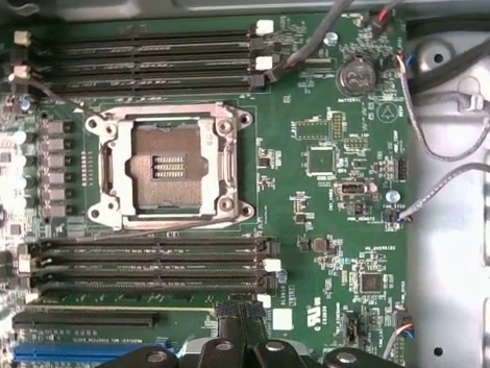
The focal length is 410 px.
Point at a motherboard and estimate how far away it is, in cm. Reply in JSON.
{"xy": [124, 182], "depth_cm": 25.0}
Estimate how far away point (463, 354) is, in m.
0.259
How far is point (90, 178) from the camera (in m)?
0.258
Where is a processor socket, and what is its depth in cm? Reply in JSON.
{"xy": [168, 156], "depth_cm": 25.2}
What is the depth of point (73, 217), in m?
0.260
